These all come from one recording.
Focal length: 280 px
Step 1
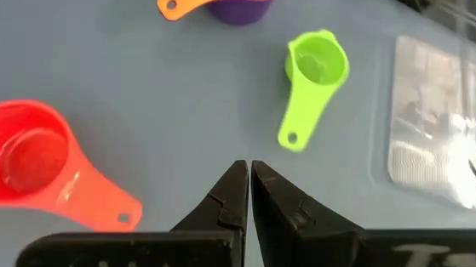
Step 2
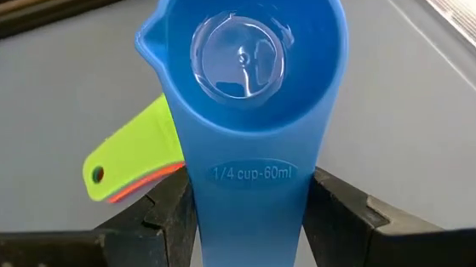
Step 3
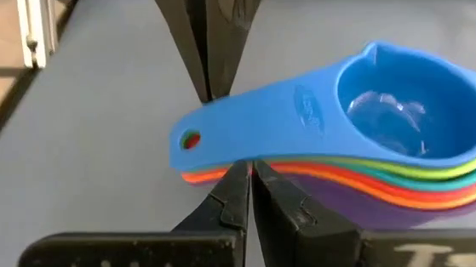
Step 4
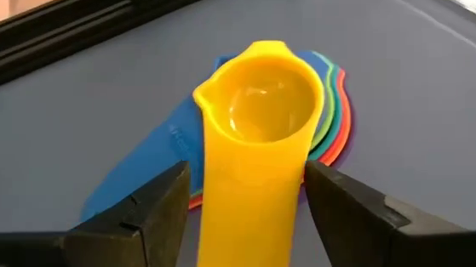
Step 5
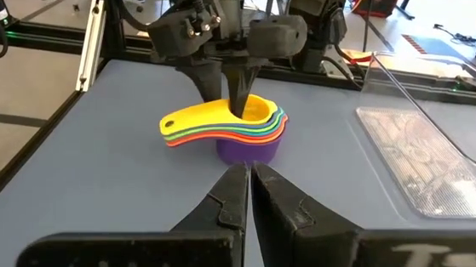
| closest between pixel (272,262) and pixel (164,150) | Pixel (272,262). |
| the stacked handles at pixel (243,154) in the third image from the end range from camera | 0.119 m. |
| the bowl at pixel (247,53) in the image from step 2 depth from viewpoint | 0.095 m. |
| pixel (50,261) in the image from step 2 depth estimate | 0.034 m. |
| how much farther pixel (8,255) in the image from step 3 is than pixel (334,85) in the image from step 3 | 0.026 m. |
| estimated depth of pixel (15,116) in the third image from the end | 0.200 m. |
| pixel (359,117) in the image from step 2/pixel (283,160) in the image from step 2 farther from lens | Pixel (359,117) in the image from step 2. |
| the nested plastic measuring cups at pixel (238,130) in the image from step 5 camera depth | 0.313 m. |
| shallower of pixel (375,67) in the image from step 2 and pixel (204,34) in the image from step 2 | Pixel (204,34) in the image from step 2. |
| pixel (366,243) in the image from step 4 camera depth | 0.070 m. |
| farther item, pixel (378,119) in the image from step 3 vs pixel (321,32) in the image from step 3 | Pixel (321,32) in the image from step 3. |
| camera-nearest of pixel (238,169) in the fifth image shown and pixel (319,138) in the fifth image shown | Pixel (238,169) in the fifth image shown. |
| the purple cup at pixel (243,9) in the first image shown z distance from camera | 0.292 m. |
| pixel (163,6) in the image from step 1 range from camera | 0.253 m. |
